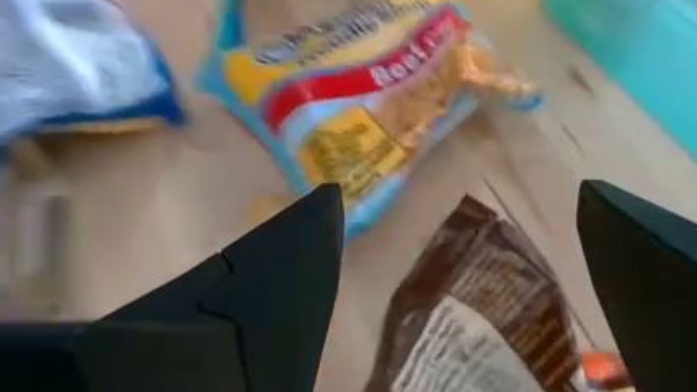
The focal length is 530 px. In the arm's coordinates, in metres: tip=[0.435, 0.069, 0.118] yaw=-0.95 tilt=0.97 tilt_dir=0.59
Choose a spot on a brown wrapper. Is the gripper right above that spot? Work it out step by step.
Brown wrapper: pixel (474, 309)
Spot straight below the gripper: (440, 327)
Error right in the image ≈ 0.011 m
Error up in the image ≈ 0.005 m
Image right, in the arm's axes = (cos(yaw), sin(yaw)) = (cos(-0.95), sin(-0.95)) = (0.582, -0.813)
Image up, in the arm's axes = (-sin(yaw), cos(yaw)) = (0.813, 0.582)
Move = error right × image right + error up × image up = 0.011 × (0.582, -0.813) + 0.005 × (0.813, 0.582) = (0.010, -0.006) m
Target = tip + move = (0.435, 0.069) + (0.010, -0.006) = (0.445, 0.063) m
Distance to move = √(0.010² + (-0.006)²) = 0.012 m
Lined up (within 0.02 m)? 0.012 < 0.02, so yes
